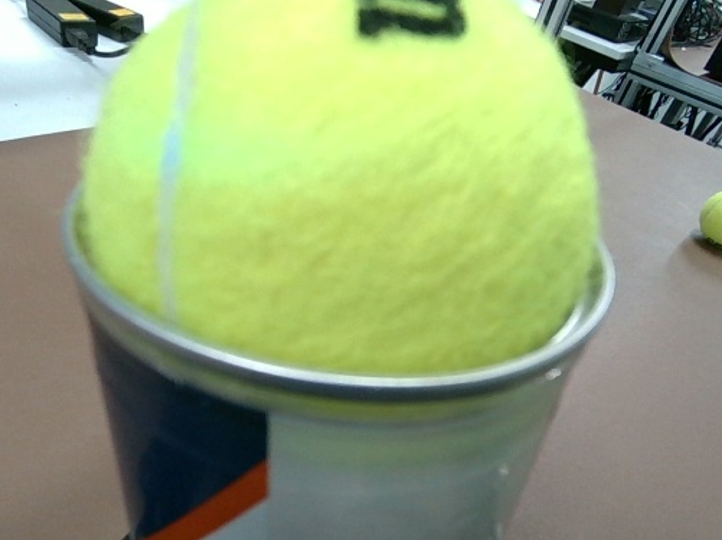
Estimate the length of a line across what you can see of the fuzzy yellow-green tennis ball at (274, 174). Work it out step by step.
Real size: about 7.1 cm
Edges: (85, 174), (594, 174)
Apparent size = 594 - 85 = 509 px
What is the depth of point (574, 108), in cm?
7.8
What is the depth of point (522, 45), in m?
0.07
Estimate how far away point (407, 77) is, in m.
0.07
